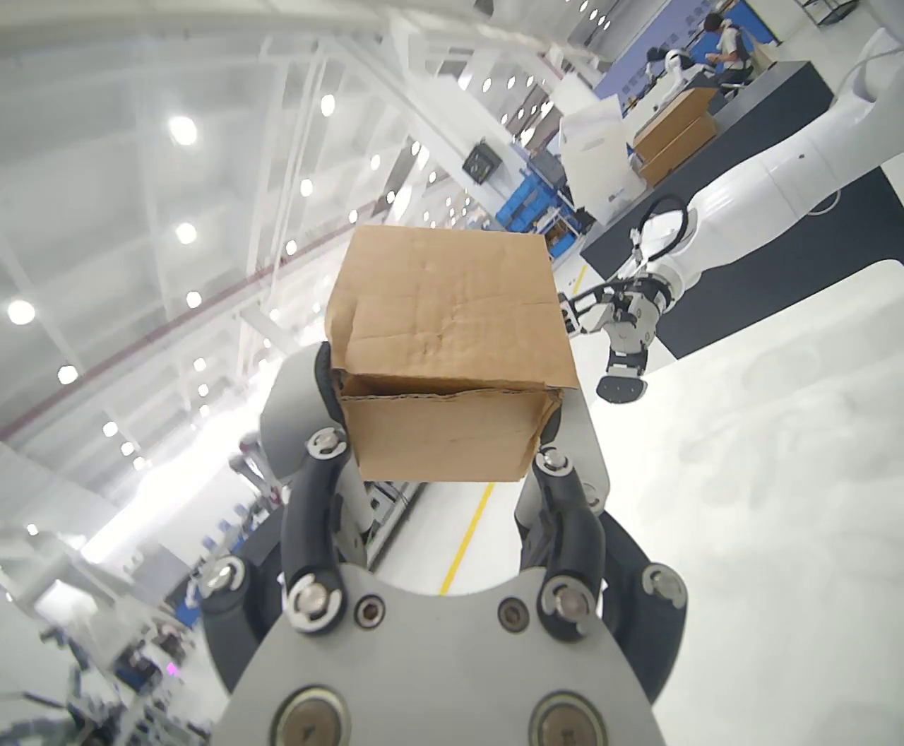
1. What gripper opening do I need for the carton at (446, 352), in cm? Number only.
7.3
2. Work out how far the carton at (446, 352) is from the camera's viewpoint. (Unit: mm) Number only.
102
